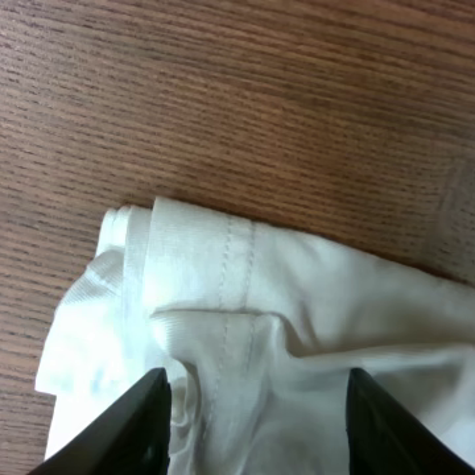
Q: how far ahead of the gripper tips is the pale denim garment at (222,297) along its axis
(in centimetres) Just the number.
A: 2.5
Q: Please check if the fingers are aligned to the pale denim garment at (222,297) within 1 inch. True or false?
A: true
